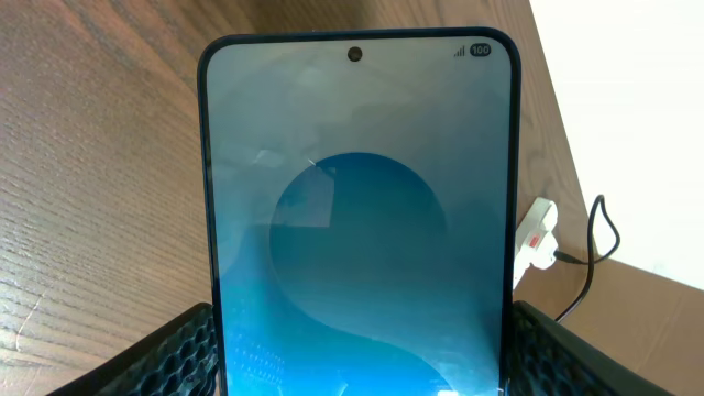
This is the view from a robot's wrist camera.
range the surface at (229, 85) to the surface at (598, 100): 56.0cm.
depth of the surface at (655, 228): 67.2cm.
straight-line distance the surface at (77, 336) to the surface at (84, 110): 14.6cm.
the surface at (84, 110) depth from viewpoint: 19.8cm.
